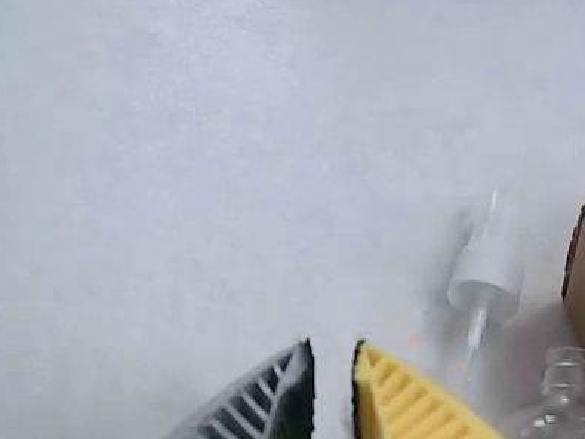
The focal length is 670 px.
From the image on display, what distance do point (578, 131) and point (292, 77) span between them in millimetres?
129

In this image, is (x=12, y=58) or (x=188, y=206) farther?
(x=12, y=58)

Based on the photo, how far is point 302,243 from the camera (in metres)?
0.25

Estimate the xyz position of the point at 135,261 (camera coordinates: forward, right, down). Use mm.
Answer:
(268, -61, 17)

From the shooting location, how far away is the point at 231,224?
267 mm

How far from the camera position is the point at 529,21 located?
0.978ft

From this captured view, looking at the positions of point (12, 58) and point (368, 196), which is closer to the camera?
point (368, 196)

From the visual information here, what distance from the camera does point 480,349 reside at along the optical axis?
0.689ft

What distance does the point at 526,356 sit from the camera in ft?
0.67

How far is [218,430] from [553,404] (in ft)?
0.43

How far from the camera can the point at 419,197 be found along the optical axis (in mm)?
252

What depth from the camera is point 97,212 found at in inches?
11.35

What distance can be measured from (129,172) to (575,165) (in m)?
0.18

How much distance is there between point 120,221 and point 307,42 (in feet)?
0.40

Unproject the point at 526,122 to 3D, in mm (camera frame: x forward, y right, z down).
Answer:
(262, 94, -39)

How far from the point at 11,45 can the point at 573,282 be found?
1.032 ft

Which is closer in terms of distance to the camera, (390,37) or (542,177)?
(542,177)

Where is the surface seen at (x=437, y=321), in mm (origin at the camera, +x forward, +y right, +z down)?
(220, 49, 34)

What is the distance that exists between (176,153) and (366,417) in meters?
0.20

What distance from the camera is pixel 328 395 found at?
21.4cm

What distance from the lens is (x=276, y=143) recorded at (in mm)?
288
